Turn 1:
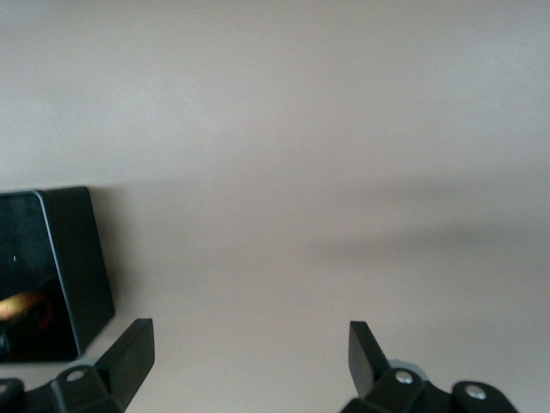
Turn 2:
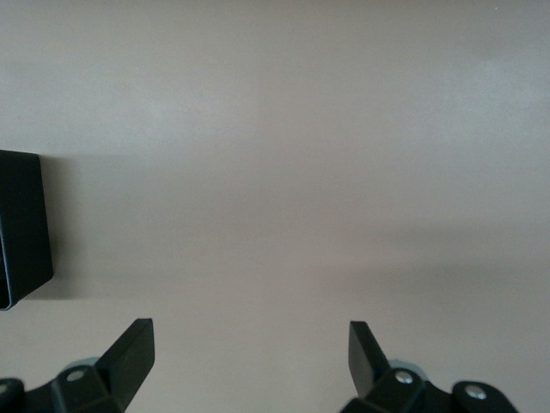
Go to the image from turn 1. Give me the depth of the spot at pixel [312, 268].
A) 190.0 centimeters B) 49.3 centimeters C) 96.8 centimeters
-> B
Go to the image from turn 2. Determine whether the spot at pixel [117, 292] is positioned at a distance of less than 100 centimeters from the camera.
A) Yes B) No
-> A
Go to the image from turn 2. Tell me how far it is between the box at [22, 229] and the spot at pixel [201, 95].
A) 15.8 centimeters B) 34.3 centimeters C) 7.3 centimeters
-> B
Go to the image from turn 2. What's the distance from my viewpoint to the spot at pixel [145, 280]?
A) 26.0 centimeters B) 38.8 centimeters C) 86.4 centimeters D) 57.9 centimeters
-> D
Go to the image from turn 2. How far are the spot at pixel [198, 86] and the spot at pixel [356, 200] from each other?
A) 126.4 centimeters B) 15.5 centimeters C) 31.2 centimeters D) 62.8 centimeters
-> C
